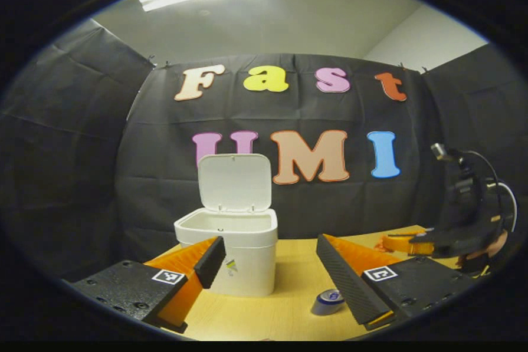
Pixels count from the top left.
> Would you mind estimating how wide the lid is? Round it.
20 cm
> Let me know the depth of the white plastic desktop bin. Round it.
50 cm
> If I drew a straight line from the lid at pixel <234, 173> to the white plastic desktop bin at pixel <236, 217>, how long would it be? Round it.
14 cm
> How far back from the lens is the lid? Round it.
49 cm
